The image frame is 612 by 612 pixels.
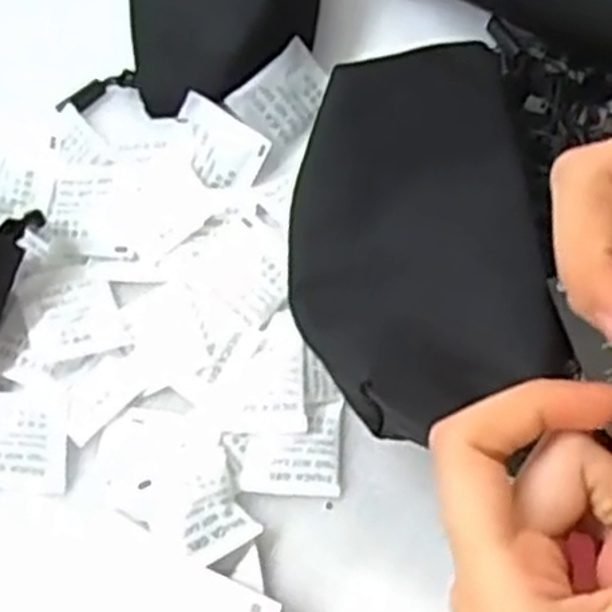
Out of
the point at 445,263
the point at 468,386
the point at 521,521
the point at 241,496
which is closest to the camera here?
the point at 521,521

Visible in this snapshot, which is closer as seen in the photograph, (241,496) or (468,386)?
(468,386)

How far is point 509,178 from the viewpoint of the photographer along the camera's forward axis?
0.367m

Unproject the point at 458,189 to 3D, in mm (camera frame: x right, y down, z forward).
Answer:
(61, -47, 363)

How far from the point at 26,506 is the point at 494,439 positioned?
0.240m

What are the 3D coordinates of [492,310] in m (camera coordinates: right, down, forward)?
(0.069, 0.001, 0.336)

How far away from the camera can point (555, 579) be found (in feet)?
0.722

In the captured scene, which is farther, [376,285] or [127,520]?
[127,520]

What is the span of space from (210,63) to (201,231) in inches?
2.87

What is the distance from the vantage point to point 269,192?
39.9 centimetres

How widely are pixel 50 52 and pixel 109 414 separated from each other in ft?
0.560

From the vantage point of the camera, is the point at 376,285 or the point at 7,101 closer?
the point at 376,285

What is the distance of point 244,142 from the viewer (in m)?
0.394

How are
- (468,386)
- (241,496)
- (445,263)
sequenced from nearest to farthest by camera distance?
(468,386) < (445,263) < (241,496)

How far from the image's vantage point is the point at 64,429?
387 millimetres

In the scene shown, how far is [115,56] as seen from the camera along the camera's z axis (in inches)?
16.37

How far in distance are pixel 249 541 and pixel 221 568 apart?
0.051 ft

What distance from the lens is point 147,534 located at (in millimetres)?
376

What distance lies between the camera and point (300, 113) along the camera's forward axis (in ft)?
1.325

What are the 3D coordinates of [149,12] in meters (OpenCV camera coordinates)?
(-0.072, -0.134, 0.411)

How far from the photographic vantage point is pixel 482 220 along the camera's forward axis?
1.176 feet

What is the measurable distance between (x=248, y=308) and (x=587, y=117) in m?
0.172

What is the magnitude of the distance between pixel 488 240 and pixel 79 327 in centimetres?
17.7
